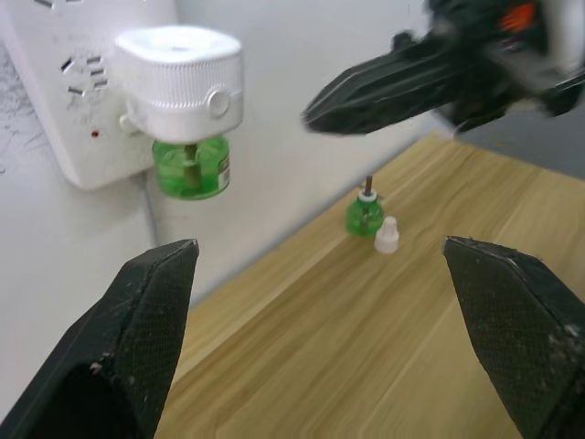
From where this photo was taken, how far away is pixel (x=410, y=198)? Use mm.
522 mm.
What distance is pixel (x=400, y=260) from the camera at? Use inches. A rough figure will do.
The depth is 17 in.
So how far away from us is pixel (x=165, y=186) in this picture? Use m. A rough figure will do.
Maybe 0.21 m.
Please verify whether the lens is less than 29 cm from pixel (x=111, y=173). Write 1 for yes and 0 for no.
1
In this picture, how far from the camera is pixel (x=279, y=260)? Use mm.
That's 443 mm.
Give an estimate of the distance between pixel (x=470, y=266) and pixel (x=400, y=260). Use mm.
Close to 352 mm.
